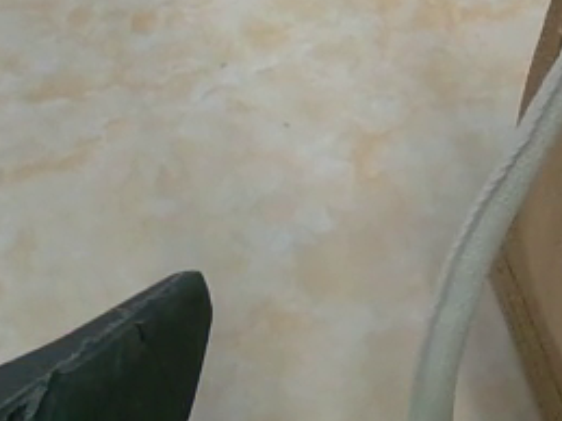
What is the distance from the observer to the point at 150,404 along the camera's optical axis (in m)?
0.129

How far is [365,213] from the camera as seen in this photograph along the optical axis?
1.495 ft

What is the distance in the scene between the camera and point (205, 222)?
1.506 feet

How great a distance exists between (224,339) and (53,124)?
0.165 meters

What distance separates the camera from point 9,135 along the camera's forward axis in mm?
496

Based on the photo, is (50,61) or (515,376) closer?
(515,376)

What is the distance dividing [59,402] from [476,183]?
1.265ft

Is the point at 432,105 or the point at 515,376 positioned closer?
the point at 515,376

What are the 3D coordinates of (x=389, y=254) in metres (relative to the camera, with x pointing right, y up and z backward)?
(0.057, -0.023, -0.441)

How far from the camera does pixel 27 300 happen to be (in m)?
0.441

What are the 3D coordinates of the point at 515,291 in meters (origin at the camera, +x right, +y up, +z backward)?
(0.118, -0.041, -0.415)

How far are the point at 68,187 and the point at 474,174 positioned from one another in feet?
0.713

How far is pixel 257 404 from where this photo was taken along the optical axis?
1.325 ft

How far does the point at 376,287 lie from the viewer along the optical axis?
433mm

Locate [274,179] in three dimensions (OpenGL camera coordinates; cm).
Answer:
(-0.2, 1.7, -47.1)

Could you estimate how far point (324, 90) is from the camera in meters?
0.503

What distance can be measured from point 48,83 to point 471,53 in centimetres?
24.8

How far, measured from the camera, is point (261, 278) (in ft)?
1.441

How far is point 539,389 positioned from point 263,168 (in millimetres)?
190
